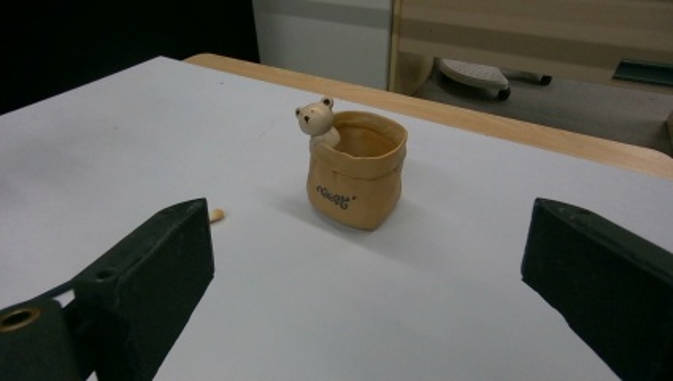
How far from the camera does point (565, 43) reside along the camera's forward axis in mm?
1171

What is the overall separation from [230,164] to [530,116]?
1.695 metres

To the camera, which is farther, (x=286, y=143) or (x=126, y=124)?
(x=126, y=124)

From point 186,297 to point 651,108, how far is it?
2.287m

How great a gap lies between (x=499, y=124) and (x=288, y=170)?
296 mm

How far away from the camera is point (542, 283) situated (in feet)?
0.283

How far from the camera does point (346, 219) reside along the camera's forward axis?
28.9 centimetres

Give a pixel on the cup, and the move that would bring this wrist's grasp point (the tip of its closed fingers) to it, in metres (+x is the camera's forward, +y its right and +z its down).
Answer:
[357,172], offset (0.143, 0.008, -0.020)

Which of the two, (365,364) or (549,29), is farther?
(549,29)

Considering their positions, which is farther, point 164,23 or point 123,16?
point 164,23

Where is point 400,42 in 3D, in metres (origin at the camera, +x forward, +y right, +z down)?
(1.461, 0.277, -0.628)

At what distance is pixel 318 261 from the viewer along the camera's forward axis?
27.5cm

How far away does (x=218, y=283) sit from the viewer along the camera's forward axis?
0.261 m

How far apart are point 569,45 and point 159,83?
1.286 m

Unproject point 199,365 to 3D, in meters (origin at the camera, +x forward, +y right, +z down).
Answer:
(0.215, -0.086, 0.111)

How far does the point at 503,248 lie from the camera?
279 mm

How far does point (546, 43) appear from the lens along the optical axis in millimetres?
1200

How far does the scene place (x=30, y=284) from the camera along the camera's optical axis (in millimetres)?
265
